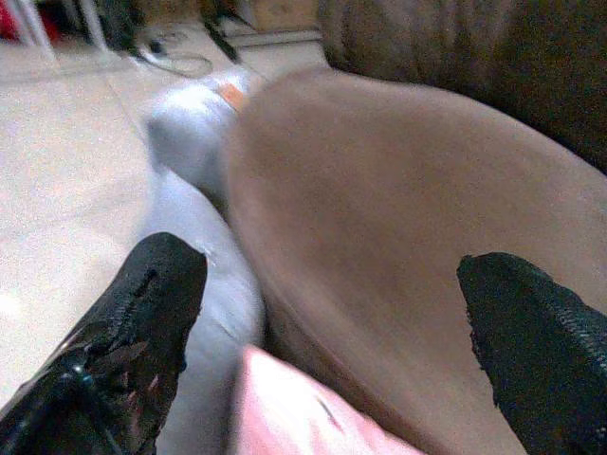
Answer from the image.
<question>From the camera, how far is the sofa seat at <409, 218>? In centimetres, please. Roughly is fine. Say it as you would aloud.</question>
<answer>thirty-nine centimetres</answer>
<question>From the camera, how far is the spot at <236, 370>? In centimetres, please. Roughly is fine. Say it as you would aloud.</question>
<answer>thirty-five centimetres</answer>
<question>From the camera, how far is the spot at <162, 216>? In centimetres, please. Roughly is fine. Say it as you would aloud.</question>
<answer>forty-five centimetres</answer>
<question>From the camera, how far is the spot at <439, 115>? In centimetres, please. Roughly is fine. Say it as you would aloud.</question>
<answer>fifty-seven centimetres</answer>
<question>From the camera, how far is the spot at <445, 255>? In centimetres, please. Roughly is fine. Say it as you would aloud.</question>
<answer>thirty-six centimetres</answer>
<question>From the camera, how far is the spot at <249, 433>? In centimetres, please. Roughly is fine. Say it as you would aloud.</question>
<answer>thirty-one centimetres</answer>
